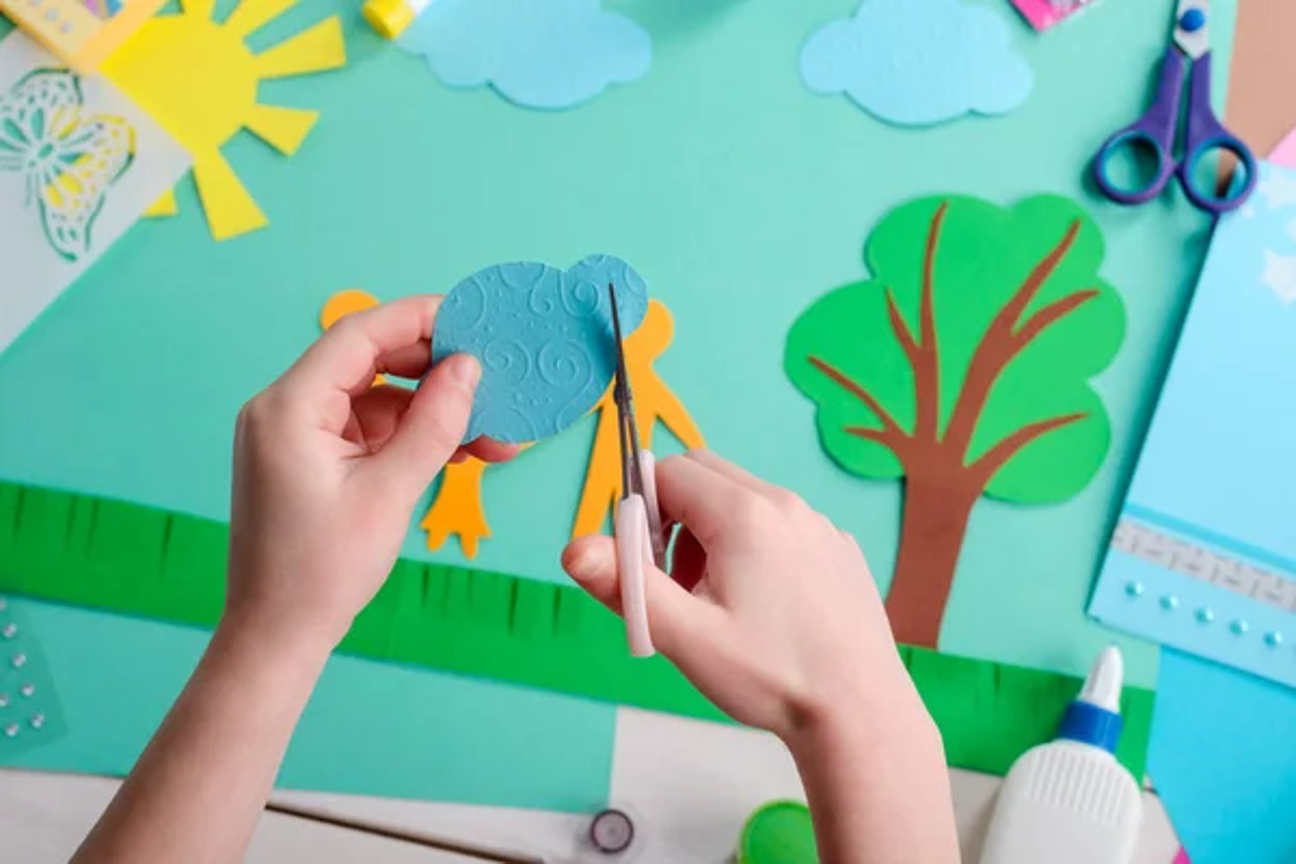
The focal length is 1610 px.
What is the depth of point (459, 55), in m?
0.77
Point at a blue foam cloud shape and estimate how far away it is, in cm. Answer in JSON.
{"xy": [538, 340], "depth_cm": 58.0}
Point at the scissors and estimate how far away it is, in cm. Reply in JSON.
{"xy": [633, 504], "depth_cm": 51.2}
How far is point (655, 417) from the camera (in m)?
0.73
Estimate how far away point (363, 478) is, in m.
0.51
